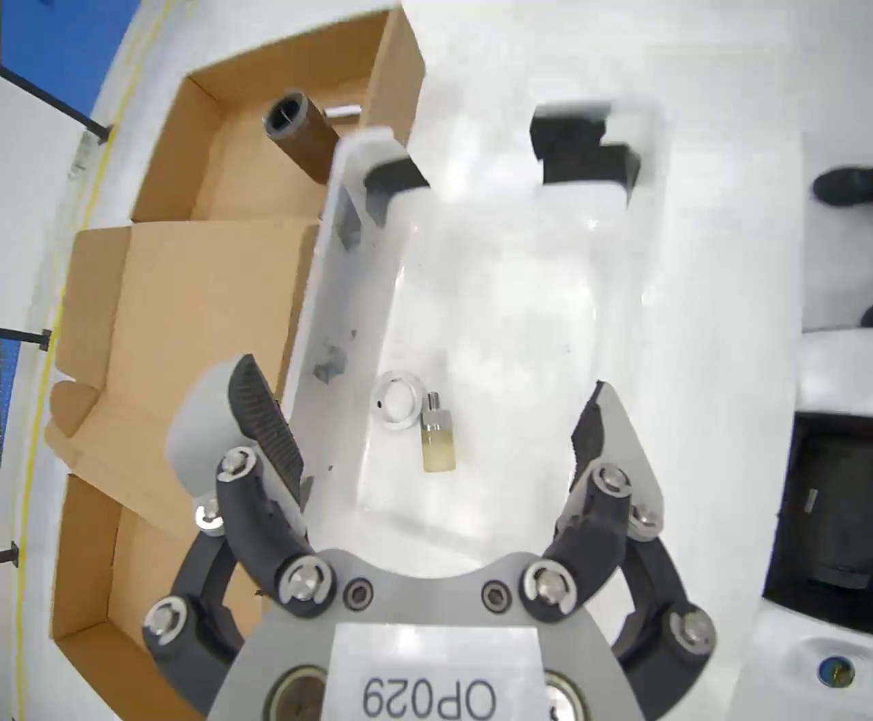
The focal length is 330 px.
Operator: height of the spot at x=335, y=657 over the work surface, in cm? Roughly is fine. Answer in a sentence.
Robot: Relative to the work surface, the height of the spot at x=335, y=657 is 21 cm.
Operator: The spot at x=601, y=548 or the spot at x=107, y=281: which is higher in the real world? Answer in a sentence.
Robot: Of the spot at x=601, y=548 and the spot at x=107, y=281, the spot at x=601, y=548 is higher.
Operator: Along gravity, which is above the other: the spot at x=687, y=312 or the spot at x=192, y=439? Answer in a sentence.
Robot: Of the spot at x=687, y=312 and the spot at x=192, y=439, the spot at x=192, y=439 is higher.
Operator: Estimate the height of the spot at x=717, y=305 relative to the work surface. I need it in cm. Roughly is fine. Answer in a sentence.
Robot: Relative to the work surface, the height of the spot at x=717, y=305 is 0 cm.
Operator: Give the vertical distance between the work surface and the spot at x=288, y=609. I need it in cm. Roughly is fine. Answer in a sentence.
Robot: Relative to the work surface, the height of the spot at x=288, y=609 is 21 cm.
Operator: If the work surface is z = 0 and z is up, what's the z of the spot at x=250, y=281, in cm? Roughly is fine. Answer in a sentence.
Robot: Relative to the work surface, the height of the spot at x=250, y=281 is 5 cm.
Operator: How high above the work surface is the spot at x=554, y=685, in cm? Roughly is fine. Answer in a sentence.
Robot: The spot at x=554, y=685 is 20 cm above the work surface.
